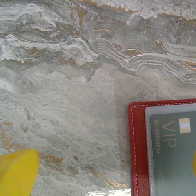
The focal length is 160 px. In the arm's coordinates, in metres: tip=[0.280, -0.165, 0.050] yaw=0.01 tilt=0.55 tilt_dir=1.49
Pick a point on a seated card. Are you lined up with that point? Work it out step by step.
Seated card: pixel (180, 143)
Spot straight below the gripper: (113, 146)
Error right in the image ≈ 0.050 m
Error up in the image ≈ 0.004 m
Image right, in the arm's axes = (cos(yaw), sin(yaw)) = (cos(0.01), sin(0.01)) = (1.000, 0.010)
Image up, in the arm's axes = (-sin(yaw), cos(yaw)) = (-0.010, 1.000)
Move = error right × image right + error up × image up = 0.050 × (1.000, 0.010) + 0.004 × (-0.010, 1.000) = (0.050, 0.005) m
Goal = tip + move = (0.280, -0.165) + (0.050, 0.005) = (0.330, -0.160) m
Length of the move = √(0.050² + 0.005²) = 0.050 m
Lined up (within 0.02 m)? 0.050 ≥ 0.02, so no
